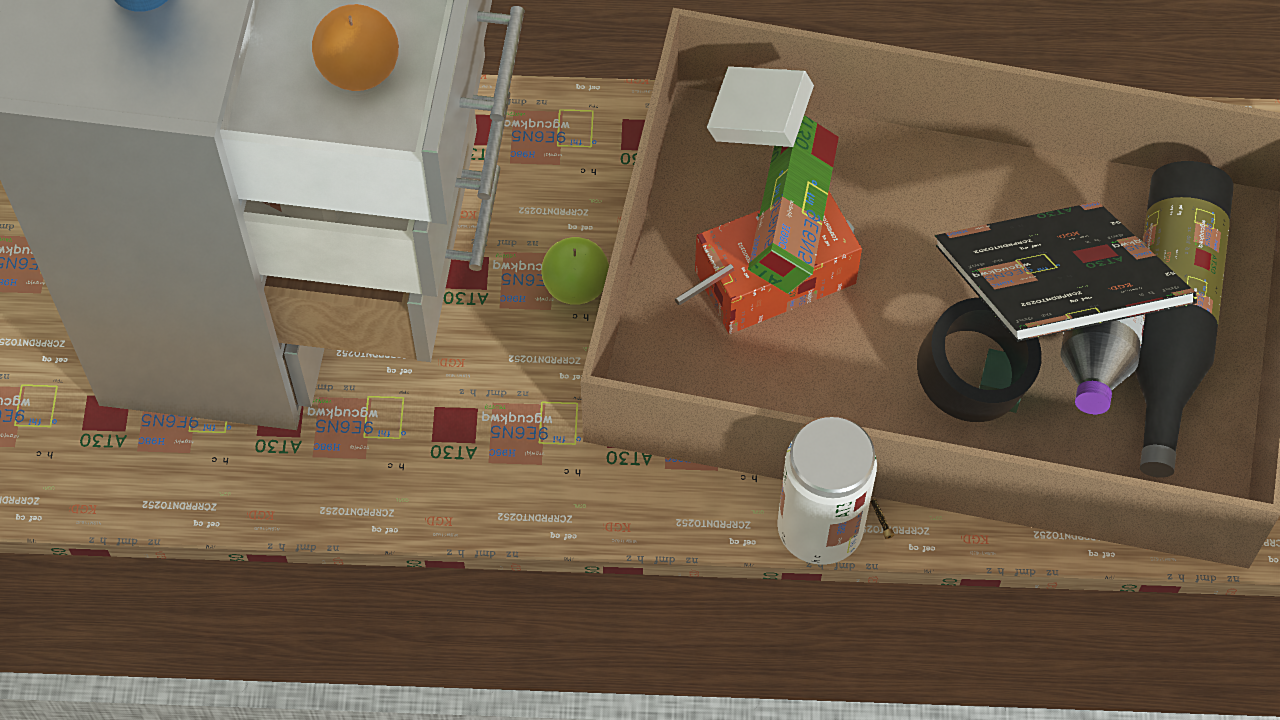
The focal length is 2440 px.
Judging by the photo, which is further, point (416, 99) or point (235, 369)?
point (235, 369)

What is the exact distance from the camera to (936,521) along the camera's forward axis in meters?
2.166

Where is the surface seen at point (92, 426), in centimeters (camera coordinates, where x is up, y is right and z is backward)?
(-6.0, -49.6, -220.7)

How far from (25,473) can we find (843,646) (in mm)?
1237

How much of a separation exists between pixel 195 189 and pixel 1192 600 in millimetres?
1701

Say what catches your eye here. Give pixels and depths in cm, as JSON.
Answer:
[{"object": "bottle", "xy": [1189, 331], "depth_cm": 216.6}]

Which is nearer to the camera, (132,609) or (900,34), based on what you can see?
(132,609)

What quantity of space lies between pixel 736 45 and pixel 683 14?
2.41 inches

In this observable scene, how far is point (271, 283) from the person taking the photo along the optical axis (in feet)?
6.962

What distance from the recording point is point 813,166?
7.295ft

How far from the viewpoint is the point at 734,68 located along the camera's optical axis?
2257mm

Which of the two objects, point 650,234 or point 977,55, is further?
point 977,55

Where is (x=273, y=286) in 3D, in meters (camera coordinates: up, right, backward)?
(0.064, -0.319, -2.121)

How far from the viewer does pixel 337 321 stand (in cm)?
204.8

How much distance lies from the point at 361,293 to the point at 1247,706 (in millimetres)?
1454

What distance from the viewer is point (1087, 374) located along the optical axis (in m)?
2.109

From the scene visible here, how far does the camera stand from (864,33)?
3518 millimetres

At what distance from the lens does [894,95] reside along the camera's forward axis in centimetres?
231.3
